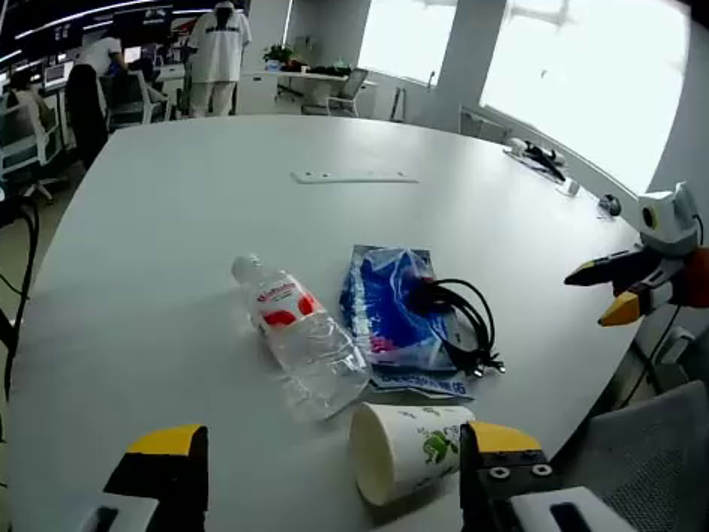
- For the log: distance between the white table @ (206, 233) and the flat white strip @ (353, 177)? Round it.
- About 14 inches.
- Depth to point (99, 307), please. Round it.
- About 10 inches.
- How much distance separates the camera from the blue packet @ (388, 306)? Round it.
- About 12 inches.
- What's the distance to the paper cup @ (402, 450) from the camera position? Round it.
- About 7 inches.
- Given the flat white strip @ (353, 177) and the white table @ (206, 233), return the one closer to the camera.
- The white table.
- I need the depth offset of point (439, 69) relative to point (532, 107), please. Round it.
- About 27 inches.
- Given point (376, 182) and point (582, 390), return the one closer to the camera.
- Point (582, 390).
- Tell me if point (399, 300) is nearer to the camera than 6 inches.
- Nope.
